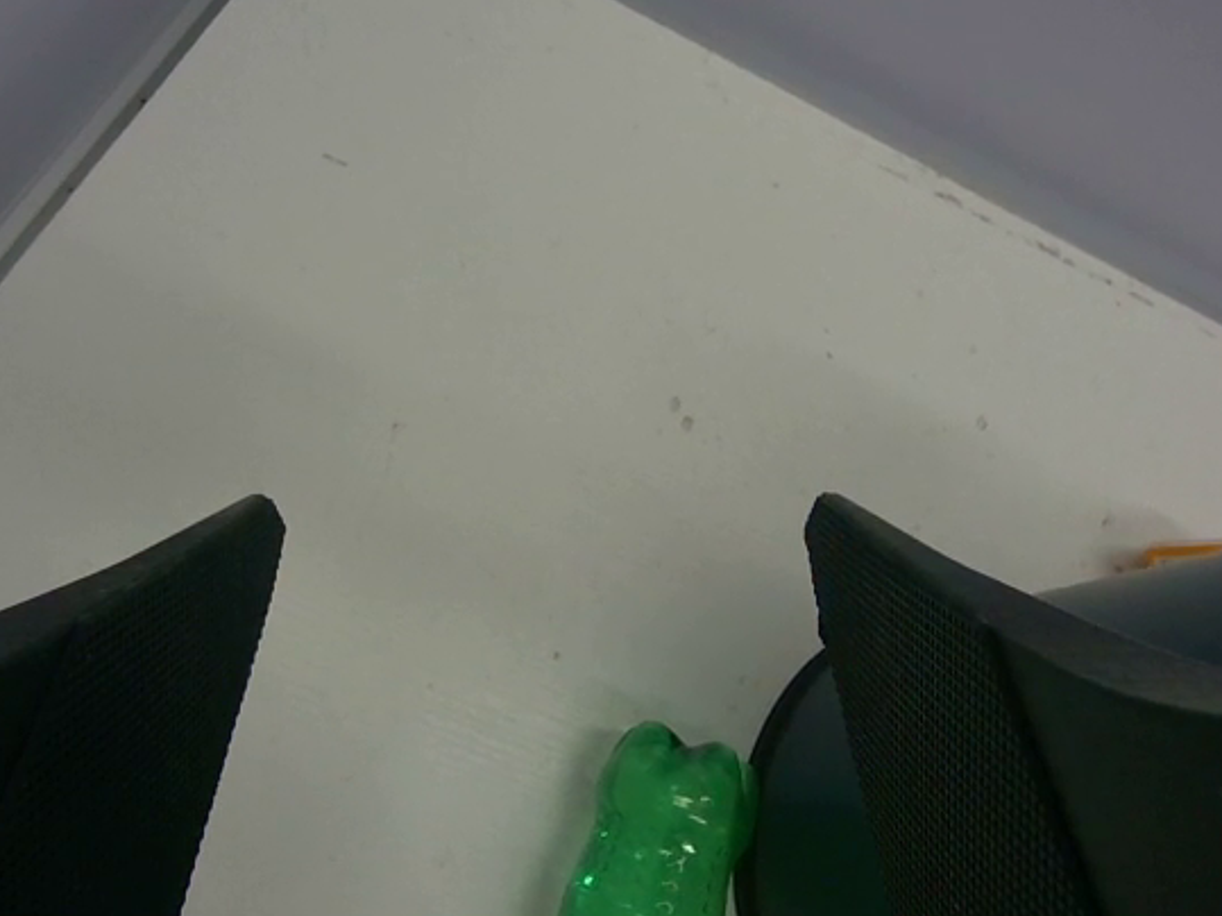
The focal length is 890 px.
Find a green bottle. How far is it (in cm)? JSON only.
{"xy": [658, 849], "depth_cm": 32.1}
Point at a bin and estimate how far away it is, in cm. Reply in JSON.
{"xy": [783, 860], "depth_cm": 34.3}
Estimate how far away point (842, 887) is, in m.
0.303
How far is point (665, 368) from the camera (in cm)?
44.9
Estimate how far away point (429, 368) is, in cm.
41.4
